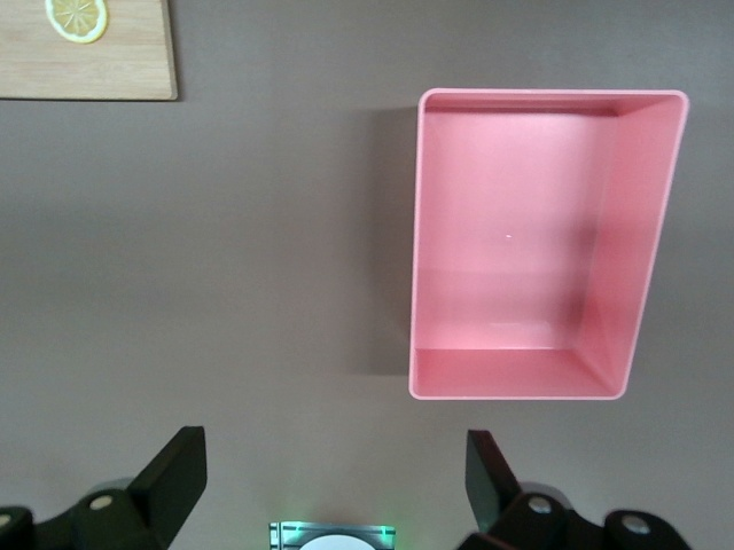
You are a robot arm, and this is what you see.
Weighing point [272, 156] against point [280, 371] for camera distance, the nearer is point [272, 156].
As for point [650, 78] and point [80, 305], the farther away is point [80, 305].
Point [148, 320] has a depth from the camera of 0.57 metres.
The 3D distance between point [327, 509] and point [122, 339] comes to 0.39 metres.
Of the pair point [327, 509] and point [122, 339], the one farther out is point [327, 509].
